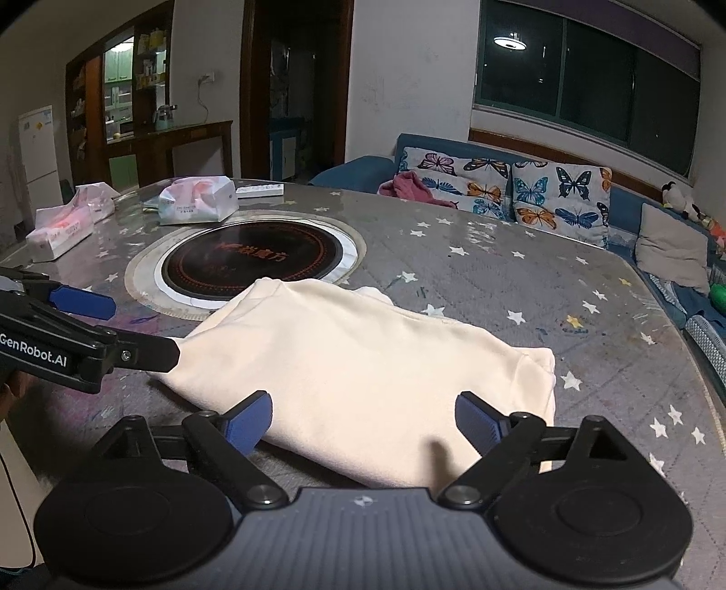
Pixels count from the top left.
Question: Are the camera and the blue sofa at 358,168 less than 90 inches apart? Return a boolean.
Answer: True

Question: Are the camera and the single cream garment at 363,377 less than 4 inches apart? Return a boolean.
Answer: False

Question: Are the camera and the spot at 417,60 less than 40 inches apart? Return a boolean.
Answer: False

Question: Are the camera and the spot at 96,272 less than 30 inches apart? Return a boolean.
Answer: True

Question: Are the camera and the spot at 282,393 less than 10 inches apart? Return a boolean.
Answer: True

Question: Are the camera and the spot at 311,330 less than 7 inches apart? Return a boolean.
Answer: False

